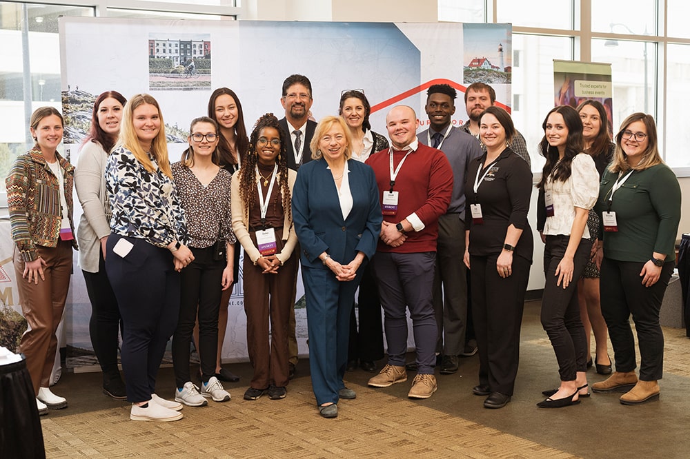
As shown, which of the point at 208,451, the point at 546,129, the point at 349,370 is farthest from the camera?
the point at 349,370

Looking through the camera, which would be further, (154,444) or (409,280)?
(409,280)

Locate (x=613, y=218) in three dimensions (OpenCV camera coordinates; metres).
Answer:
(1.43, -0.06, 4.02)

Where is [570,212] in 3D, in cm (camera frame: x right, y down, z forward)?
(117, -9, 391)

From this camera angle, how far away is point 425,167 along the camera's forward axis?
4254 mm

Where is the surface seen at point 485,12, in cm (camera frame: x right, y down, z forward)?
(145, -224, 779)

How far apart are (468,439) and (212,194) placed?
1840 mm

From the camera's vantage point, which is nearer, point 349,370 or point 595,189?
point 595,189

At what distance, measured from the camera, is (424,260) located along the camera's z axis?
4.27 meters

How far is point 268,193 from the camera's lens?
4.17m

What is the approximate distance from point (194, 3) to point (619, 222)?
4468 mm

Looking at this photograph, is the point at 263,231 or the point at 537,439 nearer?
the point at 537,439

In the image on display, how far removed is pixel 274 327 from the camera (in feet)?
13.9

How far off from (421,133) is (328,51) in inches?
33.1

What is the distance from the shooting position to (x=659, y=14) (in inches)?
352

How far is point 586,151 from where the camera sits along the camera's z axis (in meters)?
4.31

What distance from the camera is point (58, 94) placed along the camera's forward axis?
6.15 m

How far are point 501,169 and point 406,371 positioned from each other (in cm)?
153

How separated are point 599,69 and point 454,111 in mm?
3618

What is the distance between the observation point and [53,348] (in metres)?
4.21

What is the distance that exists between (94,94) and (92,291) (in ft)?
4.34

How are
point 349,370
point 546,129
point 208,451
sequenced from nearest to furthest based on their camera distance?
1. point 208,451
2. point 546,129
3. point 349,370

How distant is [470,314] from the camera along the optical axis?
5.43 m
